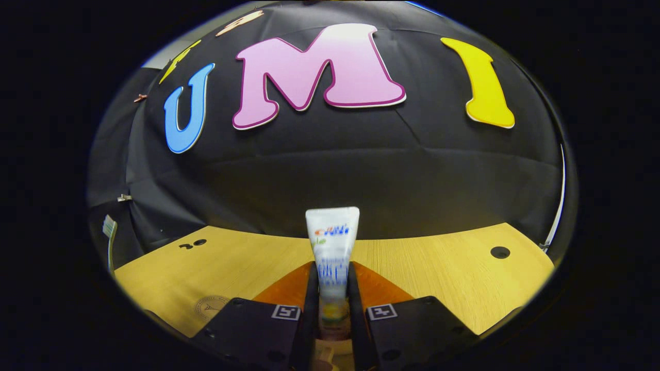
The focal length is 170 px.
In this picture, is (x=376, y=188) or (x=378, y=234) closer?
(x=376, y=188)

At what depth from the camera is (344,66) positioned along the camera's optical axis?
0.754 ft

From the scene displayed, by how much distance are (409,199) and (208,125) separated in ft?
1.70

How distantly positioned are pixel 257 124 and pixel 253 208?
250 mm

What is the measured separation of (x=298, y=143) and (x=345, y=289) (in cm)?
28.1

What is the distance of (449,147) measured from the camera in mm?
256

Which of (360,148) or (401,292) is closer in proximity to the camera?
(401,292)

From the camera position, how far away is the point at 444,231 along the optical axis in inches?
12.93

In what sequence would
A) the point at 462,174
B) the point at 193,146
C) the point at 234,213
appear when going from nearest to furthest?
the point at 462,174 → the point at 193,146 → the point at 234,213

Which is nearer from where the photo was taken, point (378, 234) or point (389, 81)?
point (389, 81)

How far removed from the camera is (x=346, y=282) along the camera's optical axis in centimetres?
10.9

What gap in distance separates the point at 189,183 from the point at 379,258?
2.054ft

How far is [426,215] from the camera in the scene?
0.32 meters

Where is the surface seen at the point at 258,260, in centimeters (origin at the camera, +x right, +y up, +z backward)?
(-16.5, -18.2, -32.5)

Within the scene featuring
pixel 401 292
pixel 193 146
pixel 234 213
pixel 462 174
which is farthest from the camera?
pixel 234 213

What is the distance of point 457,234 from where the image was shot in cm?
31.1

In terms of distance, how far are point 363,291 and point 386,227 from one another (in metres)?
0.29

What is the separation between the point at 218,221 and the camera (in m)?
0.50

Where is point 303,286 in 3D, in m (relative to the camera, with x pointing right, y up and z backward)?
(-0.018, -0.075, -0.096)

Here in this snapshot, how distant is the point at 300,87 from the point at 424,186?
32.3 centimetres

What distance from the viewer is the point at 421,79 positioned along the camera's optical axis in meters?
0.22

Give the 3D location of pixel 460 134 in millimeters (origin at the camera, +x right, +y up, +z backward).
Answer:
(261, 128, -240)

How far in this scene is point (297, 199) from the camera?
0.37m
